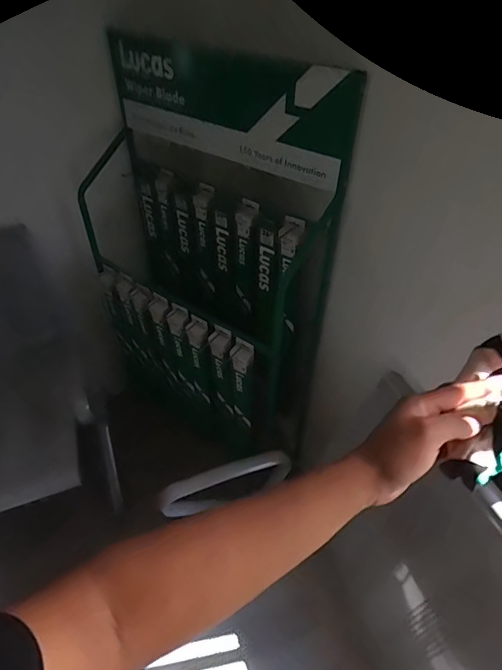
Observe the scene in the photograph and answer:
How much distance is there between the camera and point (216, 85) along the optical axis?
0.921m

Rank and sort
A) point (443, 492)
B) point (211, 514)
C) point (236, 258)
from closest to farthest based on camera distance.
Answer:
point (211, 514)
point (443, 492)
point (236, 258)

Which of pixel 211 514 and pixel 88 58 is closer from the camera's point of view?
pixel 211 514

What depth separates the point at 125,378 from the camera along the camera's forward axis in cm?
147.3

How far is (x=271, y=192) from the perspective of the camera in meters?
0.982

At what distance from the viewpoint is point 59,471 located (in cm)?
118.2

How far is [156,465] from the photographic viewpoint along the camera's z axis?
135.0cm

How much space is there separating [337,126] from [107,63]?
0.596 m

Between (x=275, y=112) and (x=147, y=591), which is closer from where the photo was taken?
(x=147, y=591)

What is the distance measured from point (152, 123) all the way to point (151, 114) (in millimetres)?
29

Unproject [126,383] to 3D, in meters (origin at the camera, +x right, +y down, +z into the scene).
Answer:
(-0.433, 0.170, 1.471)

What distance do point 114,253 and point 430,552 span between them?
1.121 metres

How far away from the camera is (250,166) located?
97.6cm

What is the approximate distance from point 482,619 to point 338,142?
888mm

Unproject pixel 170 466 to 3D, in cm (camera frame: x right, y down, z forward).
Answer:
(-25.4, 41.4, 133.5)

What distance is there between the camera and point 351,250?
976 mm

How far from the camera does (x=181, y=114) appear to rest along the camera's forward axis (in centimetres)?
102.7

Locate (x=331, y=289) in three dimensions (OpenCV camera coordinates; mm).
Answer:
(206, -117, 1082)

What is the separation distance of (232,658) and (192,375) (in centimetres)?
69.4

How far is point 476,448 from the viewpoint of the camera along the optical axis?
0.389 metres

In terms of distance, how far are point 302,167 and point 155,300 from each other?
0.514m

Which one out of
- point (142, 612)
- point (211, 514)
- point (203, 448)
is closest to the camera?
point (142, 612)

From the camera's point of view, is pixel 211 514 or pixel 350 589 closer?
pixel 211 514
